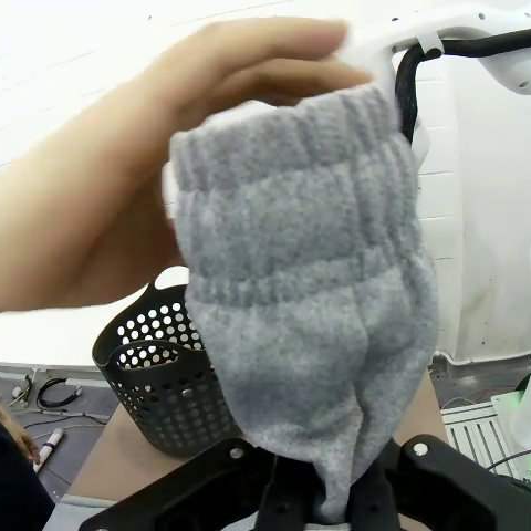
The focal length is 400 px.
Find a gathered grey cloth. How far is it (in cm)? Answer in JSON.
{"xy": [311, 293], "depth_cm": 7.5}
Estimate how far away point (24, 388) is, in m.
2.27
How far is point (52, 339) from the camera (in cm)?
103.1
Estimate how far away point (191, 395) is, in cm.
51.8
